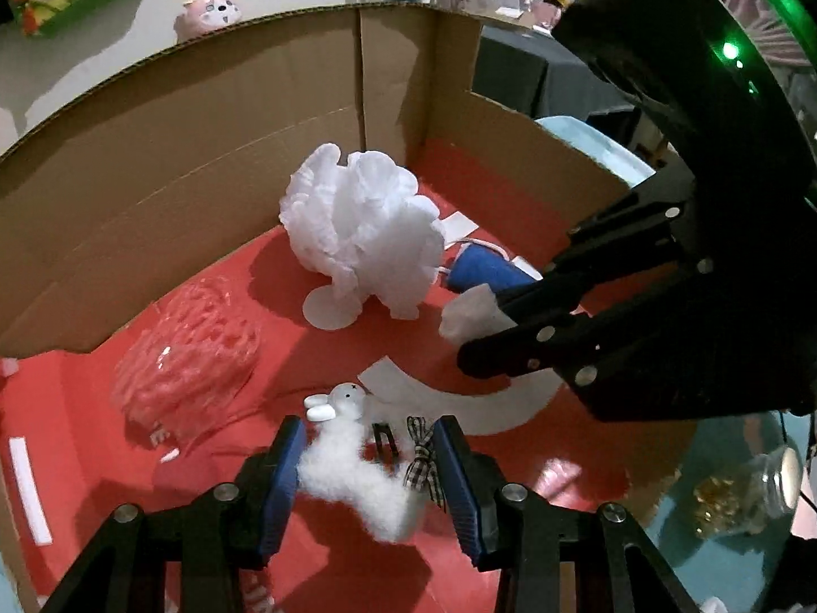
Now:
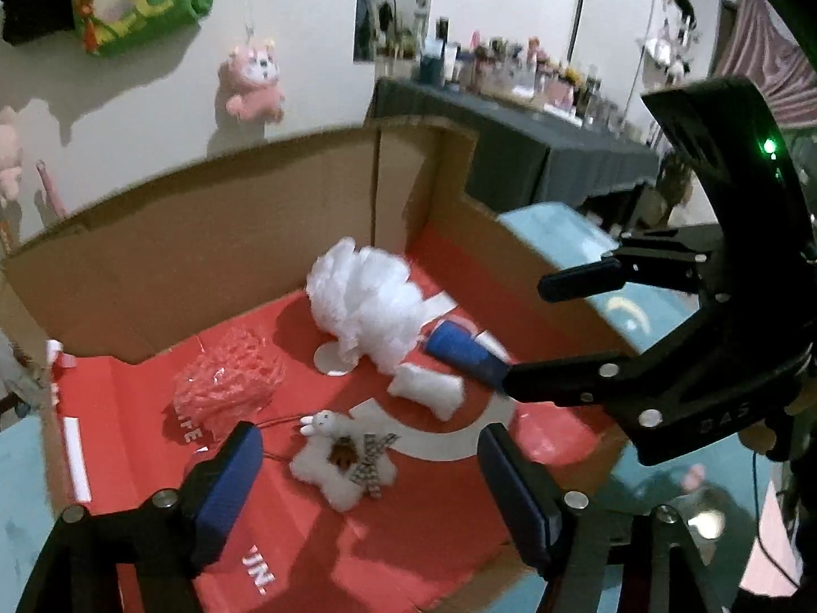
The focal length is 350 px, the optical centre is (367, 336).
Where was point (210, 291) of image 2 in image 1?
[160, 244]
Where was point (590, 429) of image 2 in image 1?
hidden
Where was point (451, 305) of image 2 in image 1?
[472, 226]
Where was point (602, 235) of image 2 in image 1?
[621, 147]
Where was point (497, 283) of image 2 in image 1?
[527, 195]
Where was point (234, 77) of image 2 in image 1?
[191, 27]
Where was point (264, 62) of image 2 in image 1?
[222, 6]
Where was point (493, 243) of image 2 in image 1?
[517, 145]
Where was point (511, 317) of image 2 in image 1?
[549, 236]
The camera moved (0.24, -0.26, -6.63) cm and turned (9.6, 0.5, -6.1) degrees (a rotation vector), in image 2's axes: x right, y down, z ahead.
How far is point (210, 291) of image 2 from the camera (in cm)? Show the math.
Same point in image 1: (160, 244)
Lens distortion: too large to triangulate
Depth by eye ≈ 24.3 cm
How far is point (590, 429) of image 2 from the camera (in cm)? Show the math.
Same point in image 1: hidden, so can't triangulate
Depth by eye ≈ 22.6 cm
